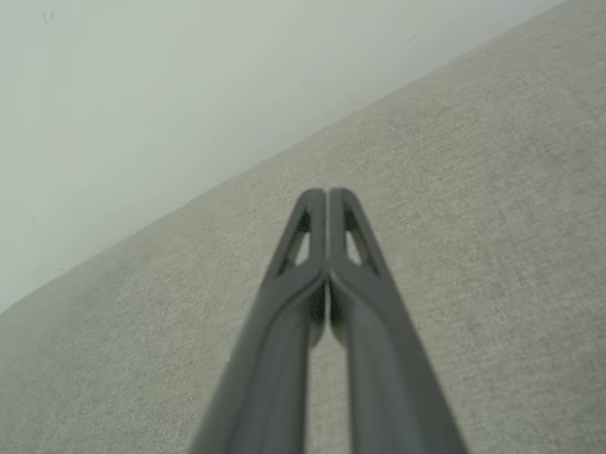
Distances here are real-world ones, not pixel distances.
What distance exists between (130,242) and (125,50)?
0.851 ft

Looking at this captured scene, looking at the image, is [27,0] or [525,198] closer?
[525,198]

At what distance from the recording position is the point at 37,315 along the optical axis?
0.573m

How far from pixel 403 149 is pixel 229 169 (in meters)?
0.427

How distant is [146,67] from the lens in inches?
24.98

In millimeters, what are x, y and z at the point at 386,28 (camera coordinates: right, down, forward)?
(104, -248, 573)

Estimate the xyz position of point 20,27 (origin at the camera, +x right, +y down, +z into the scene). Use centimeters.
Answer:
(-37.4, -26.3, 61.5)

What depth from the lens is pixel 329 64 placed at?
0.609 m

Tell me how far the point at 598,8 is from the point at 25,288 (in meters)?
1.035

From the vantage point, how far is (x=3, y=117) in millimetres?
709

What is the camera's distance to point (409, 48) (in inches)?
23.06

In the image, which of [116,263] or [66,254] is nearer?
[116,263]

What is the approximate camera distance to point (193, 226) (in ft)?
1.557

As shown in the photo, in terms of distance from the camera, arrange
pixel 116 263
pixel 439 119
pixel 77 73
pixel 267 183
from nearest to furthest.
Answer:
pixel 439 119, pixel 267 183, pixel 116 263, pixel 77 73

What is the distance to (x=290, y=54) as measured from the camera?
1.984ft

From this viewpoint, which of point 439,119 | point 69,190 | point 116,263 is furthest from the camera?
point 69,190

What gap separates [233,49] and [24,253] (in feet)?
1.919

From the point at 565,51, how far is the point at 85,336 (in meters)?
0.451

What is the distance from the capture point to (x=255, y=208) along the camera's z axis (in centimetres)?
42.0

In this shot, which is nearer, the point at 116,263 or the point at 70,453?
the point at 70,453

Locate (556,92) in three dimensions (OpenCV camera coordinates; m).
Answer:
(0.160, -0.085, 0.288)

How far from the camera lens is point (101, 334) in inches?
16.54

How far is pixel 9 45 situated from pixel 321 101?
1.408ft
